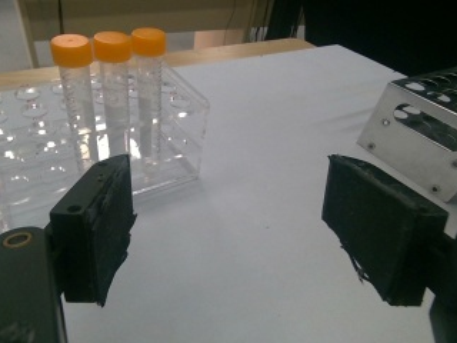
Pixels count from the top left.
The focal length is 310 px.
The z-distance from the camera to the orange cap at x=69, y=46 is 0.16 metres.
A gripper closing on the orange cap at x=69, y=46 needs an opening of about 0.02 metres.
The z-distance from the camera to the perforated metal rack at x=424, y=133 is 0.29 metres.
